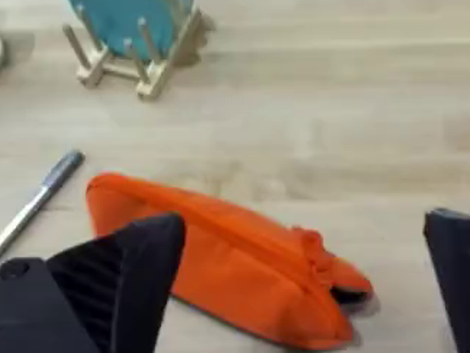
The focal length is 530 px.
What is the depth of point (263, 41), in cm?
56.8
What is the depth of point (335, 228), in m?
0.460
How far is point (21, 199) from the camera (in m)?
0.487
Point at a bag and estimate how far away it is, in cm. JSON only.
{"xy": [229, 269], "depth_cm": 36.8}
